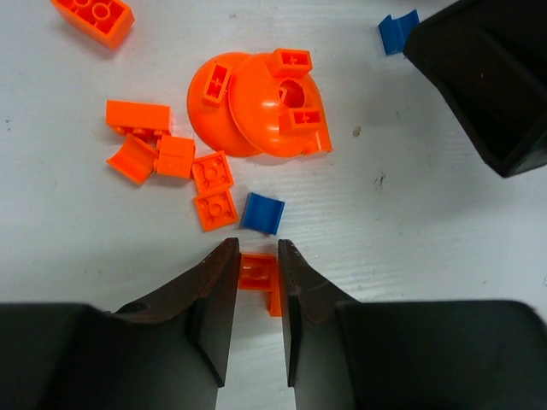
depth of the blue brick at x=262, y=213
Report lengths in centimetres. Return JSON. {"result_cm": 15.1}
Distance from the small orange brick at x=255, y=272 to the blue brick at x=262, y=213, in centimetres? Return JSON. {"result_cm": 2.7}
Compute the depth of point x=298, y=199 in camera coordinates. Report lengths in centimetres. Return JSON. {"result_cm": 16.0}
